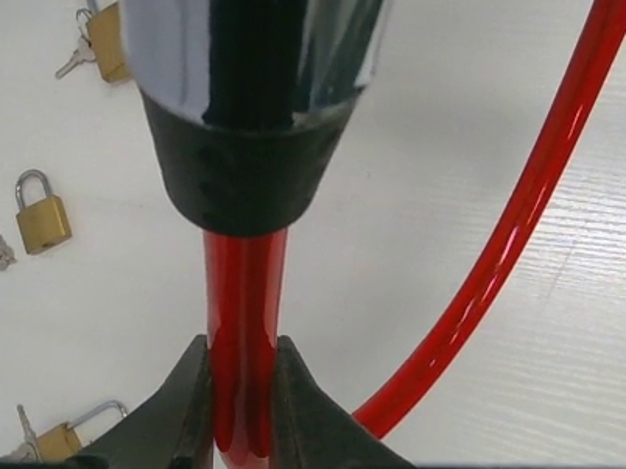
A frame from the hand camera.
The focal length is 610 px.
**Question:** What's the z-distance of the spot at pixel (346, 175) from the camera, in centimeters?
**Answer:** 37 centimeters

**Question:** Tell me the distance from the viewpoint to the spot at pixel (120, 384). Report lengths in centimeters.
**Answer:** 40 centimeters

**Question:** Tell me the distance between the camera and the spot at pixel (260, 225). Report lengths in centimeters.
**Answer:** 9 centimeters

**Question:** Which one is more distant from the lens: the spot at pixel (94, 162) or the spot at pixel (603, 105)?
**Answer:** The spot at pixel (94, 162)

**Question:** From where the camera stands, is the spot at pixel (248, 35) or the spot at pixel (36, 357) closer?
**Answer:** The spot at pixel (248, 35)

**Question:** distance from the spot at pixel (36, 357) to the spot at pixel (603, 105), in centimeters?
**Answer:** 40 centimeters

